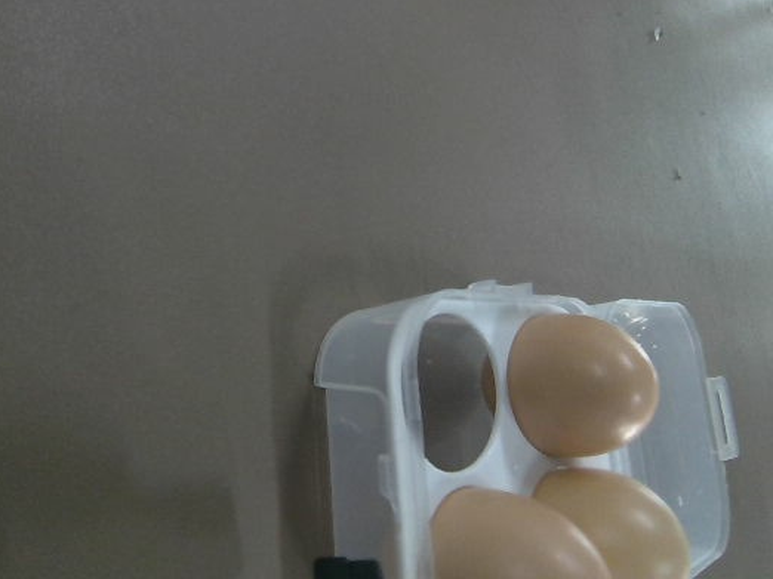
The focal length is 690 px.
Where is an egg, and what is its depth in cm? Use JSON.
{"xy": [581, 379], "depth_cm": 19.2}
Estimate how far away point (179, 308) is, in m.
0.17
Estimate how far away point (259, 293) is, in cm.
19.1
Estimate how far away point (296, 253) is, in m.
0.20
